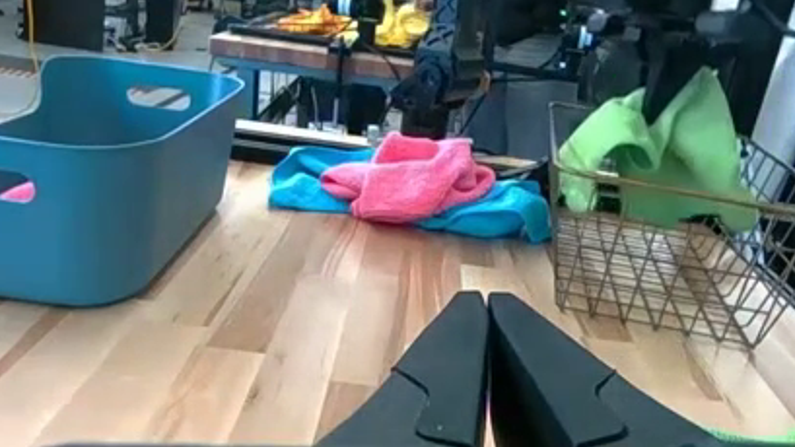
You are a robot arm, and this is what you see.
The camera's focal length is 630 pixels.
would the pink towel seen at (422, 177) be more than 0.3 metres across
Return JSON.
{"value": false}
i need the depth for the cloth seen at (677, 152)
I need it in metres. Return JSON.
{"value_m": 0.566}
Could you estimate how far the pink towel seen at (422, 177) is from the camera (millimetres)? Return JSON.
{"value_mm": 622}
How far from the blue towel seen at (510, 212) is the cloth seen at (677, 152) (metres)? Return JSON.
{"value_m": 0.164}
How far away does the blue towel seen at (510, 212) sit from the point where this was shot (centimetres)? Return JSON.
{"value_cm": 62.2}
